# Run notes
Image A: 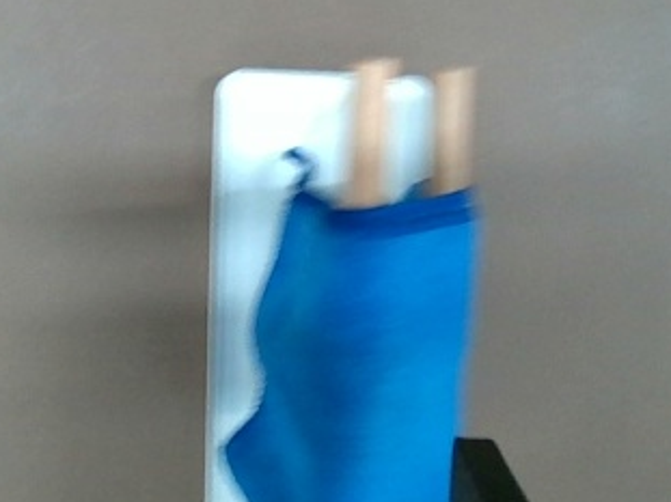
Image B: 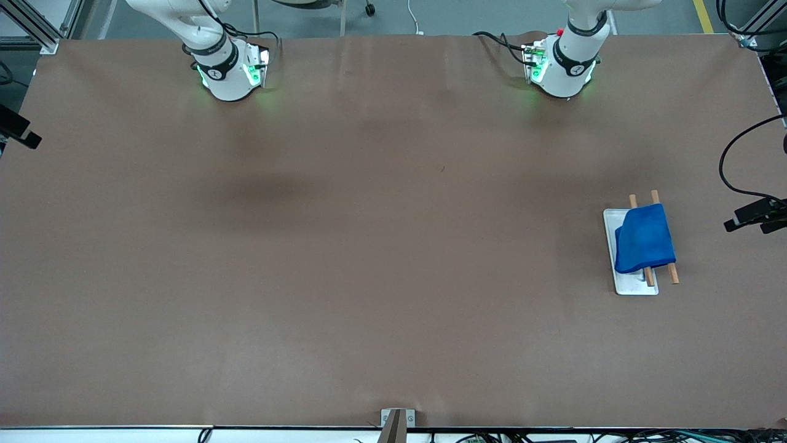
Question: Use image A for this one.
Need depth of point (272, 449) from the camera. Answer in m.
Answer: 0.339 m.

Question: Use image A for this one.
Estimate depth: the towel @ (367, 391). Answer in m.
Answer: 0.305 m.

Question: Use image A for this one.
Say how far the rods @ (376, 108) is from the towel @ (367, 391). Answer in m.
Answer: 0.100 m.

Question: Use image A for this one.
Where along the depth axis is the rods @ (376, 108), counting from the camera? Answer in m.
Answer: 0.287 m.

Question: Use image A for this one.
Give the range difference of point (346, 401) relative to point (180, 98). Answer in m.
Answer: -0.094 m.

